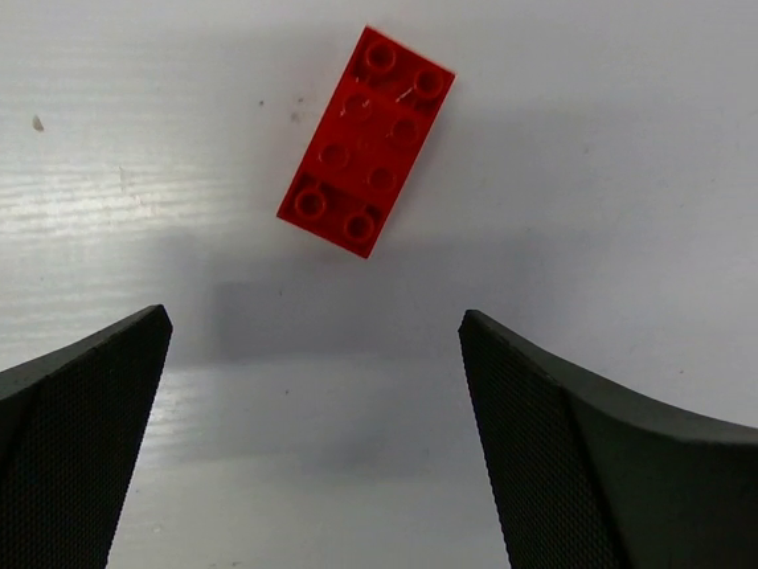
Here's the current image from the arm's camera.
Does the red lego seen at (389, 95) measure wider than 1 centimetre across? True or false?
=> true
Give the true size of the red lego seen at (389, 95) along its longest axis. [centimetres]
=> 6.4 centimetres
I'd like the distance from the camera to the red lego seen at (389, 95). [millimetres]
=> 162 millimetres
